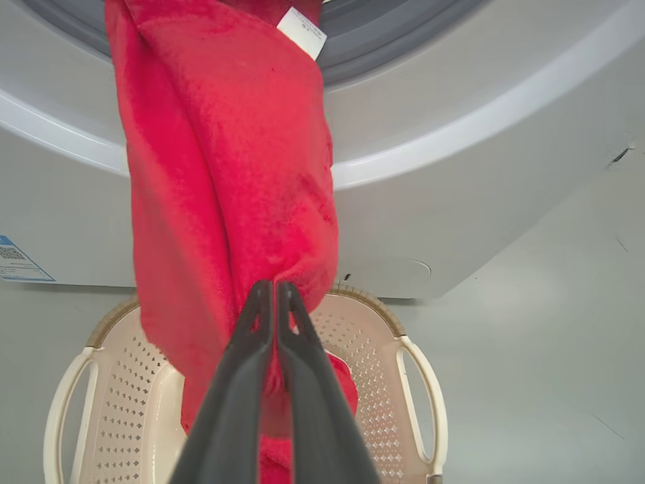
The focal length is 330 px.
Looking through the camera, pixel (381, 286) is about 41.8 cm away.
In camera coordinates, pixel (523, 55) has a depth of 19.0 cm.
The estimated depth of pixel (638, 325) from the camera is 56.1 cm.
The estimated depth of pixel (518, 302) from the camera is 53.1 cm.
